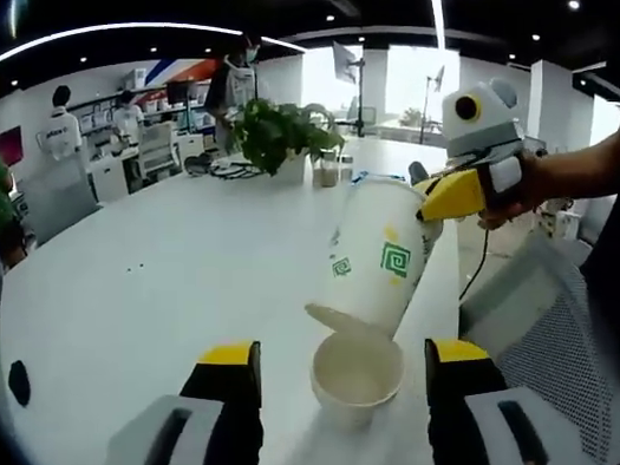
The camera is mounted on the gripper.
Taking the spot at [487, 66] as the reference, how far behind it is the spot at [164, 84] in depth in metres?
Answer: 0.724
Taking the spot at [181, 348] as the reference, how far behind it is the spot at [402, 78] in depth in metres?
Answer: 4.166
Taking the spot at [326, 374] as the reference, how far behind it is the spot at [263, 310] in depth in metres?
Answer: 0.190
